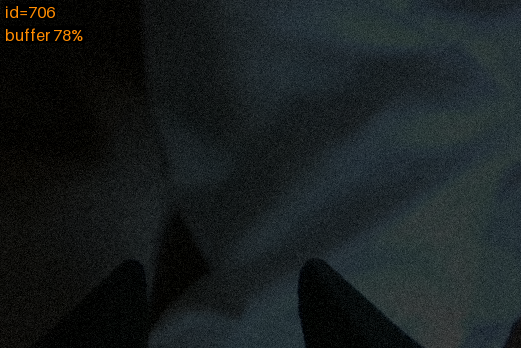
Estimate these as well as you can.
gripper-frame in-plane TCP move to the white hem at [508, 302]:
13.8 centimeters right / 8.8 centimeters down
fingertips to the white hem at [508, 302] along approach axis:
7.2 centimeters
